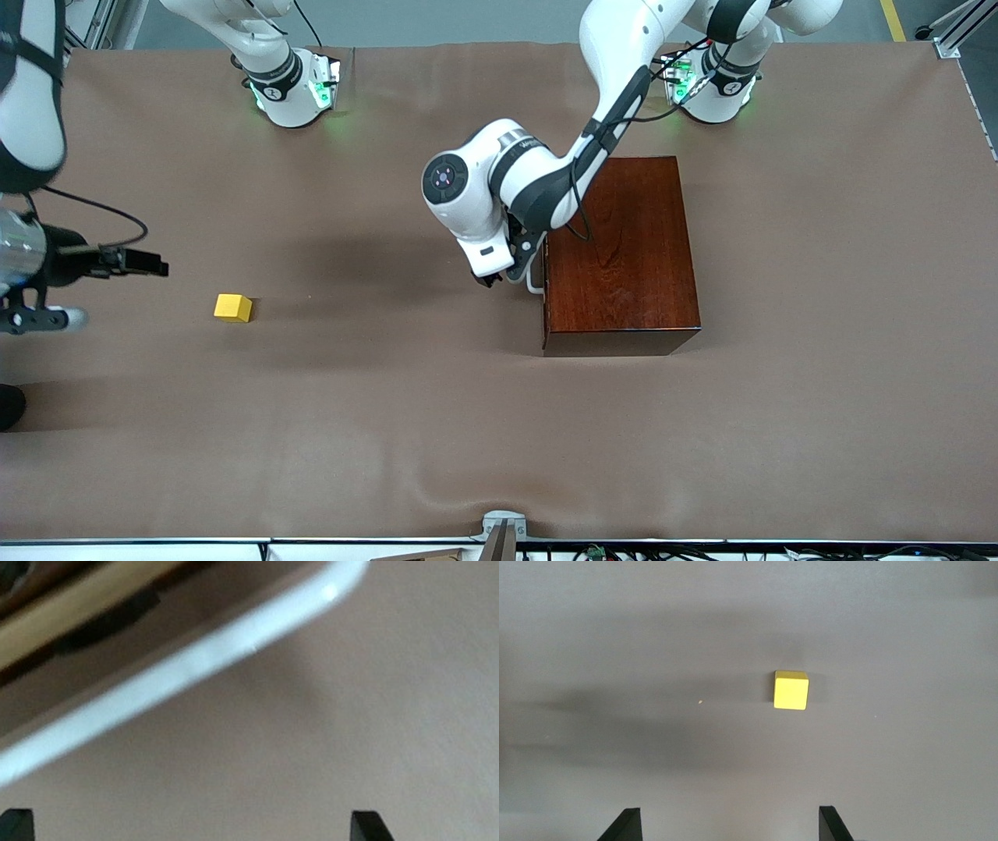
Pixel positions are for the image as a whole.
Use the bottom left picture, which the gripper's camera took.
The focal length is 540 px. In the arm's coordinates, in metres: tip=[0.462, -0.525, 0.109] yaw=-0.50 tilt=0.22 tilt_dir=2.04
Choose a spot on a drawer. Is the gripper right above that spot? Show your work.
Drawer: at (127, 594)
Going straight down, the gripper lands at: (247, 761)
Error right in the picture ≈ -0.014 m
Error up in the picture ≈ 0.073 m
Picture right, in the arm's axes = (cos(yaw), sin(yaw)) = (cos(-0.50), sin(-0.50)) = (0.878, -0.479)
Picture up, in the arm's axes = (-sin(yaw), cos(yaw)) = (0.479, 0.878)
Move = error right × picture right + error up × picture up = -0.014 × (0.878, -0.479) + 0.073 × (0.479, 0.878) = (0.023, 0.071) m
Target = tip + move = (0.462, -0.525) + (0.023, 0.071) = (0.485, -0.454) m
Length of the move = √(0.023² + 0.071²) = 0.075 m
Lined up (within 0.02 m)? 0.075 ≥ 0.02, so no
